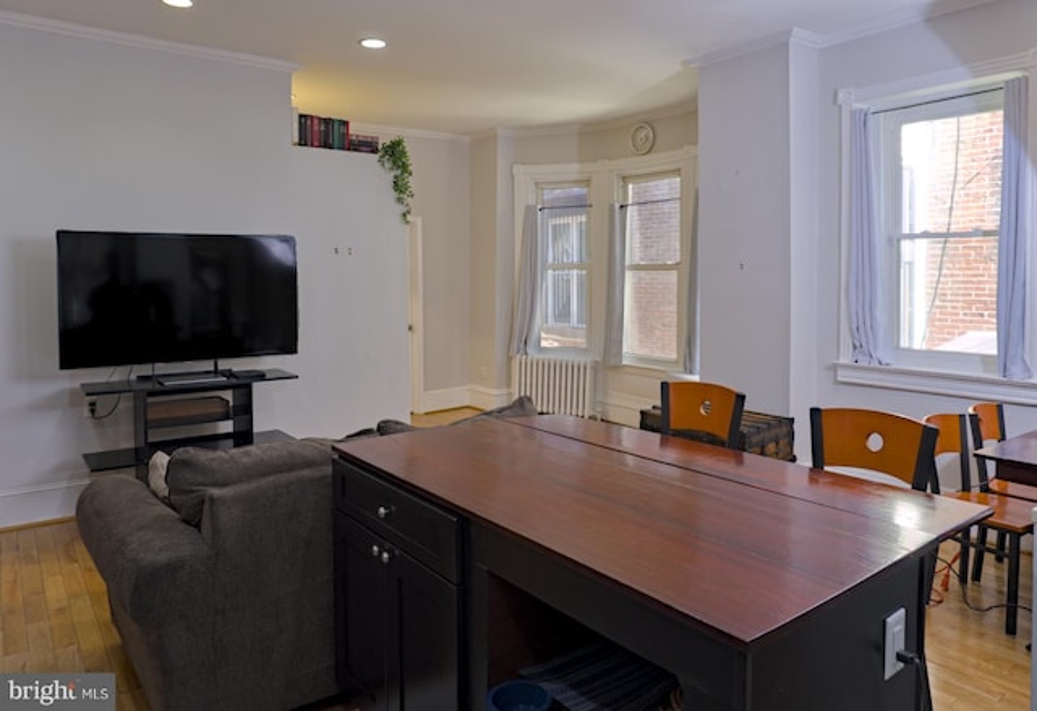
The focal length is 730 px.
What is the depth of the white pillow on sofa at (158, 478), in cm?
250.2
